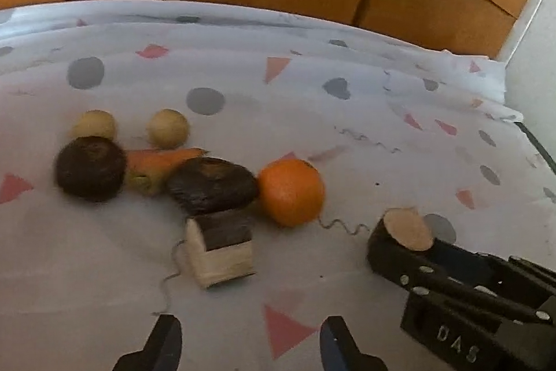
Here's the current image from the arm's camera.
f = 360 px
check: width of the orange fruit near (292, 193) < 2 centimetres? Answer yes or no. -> No
